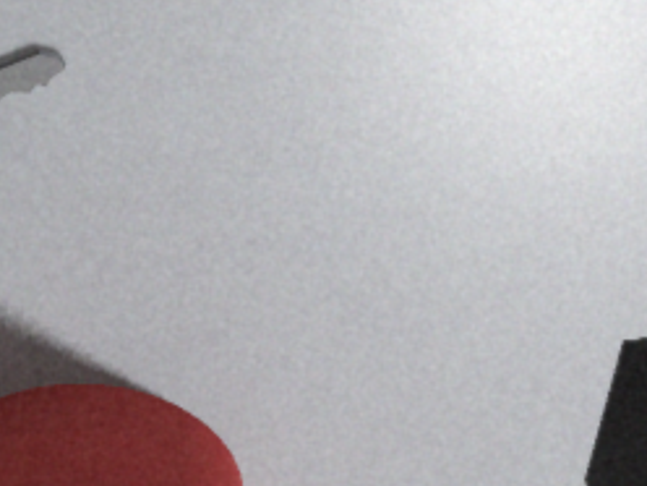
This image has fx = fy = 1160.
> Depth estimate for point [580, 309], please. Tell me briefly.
From the viewpoint of this photo, point [580, 309] is 25.4cm away.
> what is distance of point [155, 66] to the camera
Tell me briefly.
The depth of point [155, 66] is 20.7cm.
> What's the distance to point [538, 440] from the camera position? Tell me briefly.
Point [538, 440] has a depth from the camera of 27.6cm.
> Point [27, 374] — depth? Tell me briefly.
Looking through the camera, point [27, 374] is about 24.6cm away.
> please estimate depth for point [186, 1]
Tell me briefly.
Point [186, 1] has a depth from the camera of 20.1cm.
